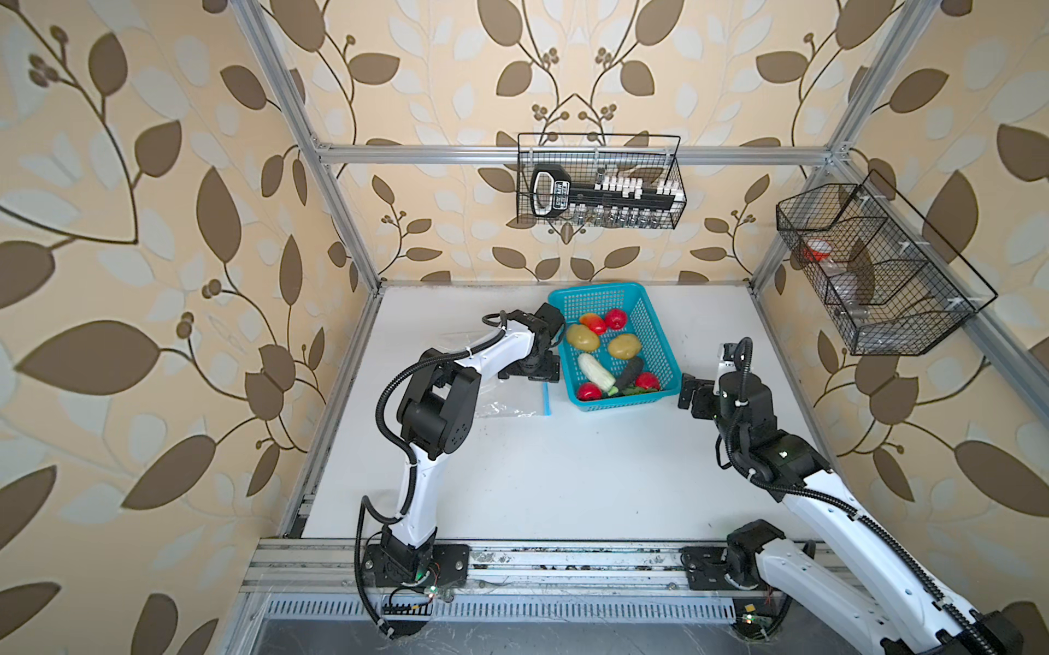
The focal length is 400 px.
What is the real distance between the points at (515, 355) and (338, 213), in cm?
69.5
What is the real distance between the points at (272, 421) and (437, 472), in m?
0.445
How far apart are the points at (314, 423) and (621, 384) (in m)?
0.741
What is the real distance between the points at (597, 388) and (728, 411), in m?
0.393
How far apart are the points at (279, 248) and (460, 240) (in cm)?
44.3
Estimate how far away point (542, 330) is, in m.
0.730
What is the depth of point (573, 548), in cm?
78.1
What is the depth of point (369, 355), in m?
1.081
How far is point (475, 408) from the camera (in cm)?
58.4
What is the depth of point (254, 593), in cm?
72.9
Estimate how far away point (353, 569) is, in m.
0.740
